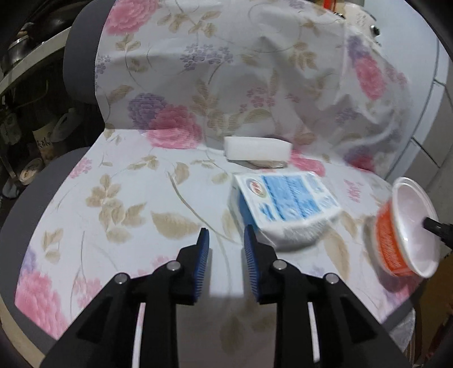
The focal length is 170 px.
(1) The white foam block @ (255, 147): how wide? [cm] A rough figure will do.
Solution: 4
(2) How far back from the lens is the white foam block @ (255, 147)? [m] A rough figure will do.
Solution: 0.25
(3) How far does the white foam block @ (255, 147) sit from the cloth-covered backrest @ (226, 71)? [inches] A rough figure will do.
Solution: 5
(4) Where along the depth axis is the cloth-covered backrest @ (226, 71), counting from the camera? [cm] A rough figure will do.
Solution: 22
